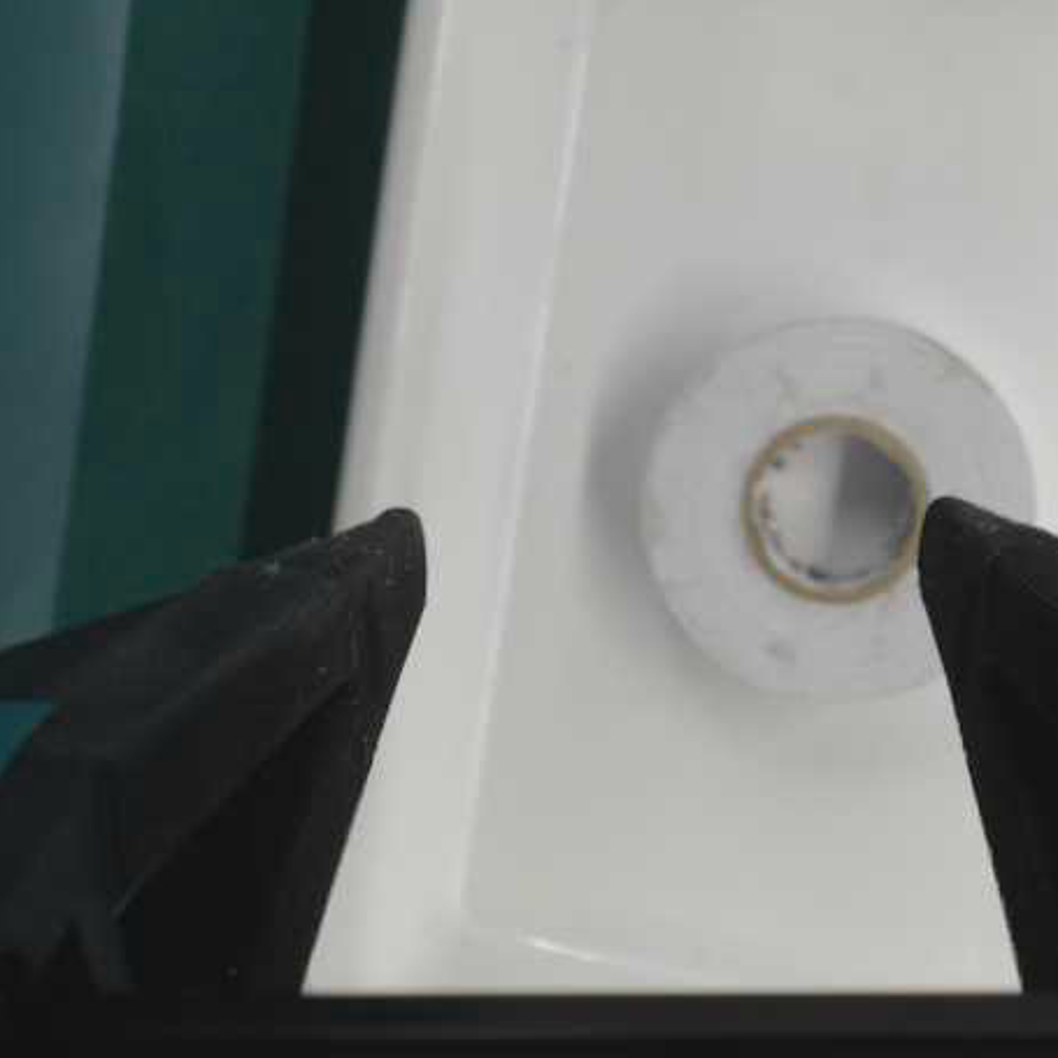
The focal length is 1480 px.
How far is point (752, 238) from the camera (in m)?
0.308
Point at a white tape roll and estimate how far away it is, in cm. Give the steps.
Location: (796, 463)
Endpoints: (727, 668), (924, 339)
Span in the image = √((924 − 727)² + (668 − 339)²) = 383 px
Actual span ≈ 7.4 cm
Distance = focal length × actual span ÷ span in the image = 1480 × 7.4 ÷ 383 = 28.6 cm
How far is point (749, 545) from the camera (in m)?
0.288
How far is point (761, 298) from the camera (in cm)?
30.8
